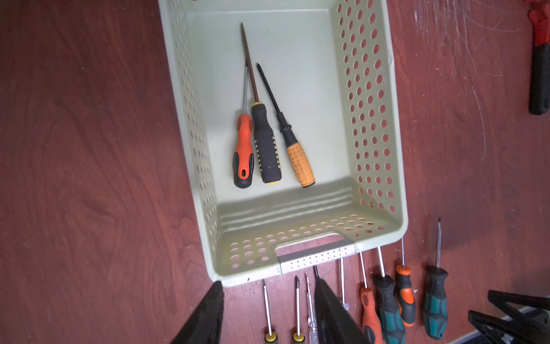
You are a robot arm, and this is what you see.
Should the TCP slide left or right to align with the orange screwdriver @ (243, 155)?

left

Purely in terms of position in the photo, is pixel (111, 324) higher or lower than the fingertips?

lower

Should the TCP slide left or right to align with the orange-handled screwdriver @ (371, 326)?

right

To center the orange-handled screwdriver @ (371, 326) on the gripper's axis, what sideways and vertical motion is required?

0.144 m right, then 0.221 m down

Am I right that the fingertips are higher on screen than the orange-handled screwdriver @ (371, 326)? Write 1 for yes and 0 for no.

1

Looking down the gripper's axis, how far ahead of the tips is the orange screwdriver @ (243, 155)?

0.156 m

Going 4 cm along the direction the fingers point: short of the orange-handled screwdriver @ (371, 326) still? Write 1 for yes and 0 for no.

1

